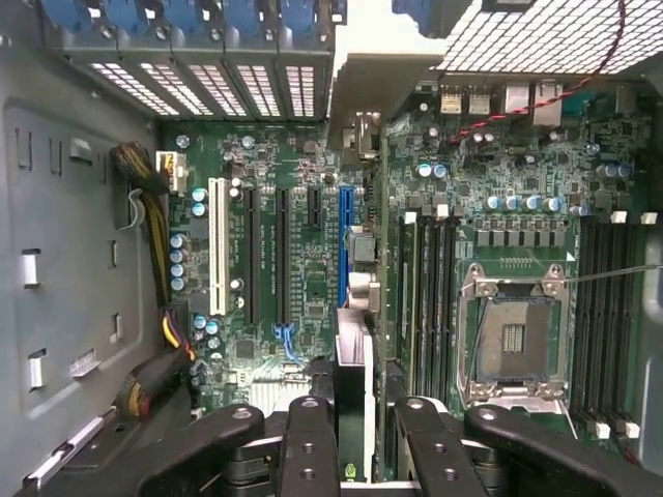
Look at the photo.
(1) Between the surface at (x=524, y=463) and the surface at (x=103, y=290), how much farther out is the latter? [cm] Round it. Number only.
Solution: 11
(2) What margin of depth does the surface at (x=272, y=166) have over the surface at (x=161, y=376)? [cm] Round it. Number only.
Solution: 6
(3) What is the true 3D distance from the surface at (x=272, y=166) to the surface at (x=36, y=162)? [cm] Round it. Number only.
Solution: 14
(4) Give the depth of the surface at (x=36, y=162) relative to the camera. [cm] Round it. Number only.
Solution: 15
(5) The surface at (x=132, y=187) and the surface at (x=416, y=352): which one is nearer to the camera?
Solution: surface at (x=132, y=187)
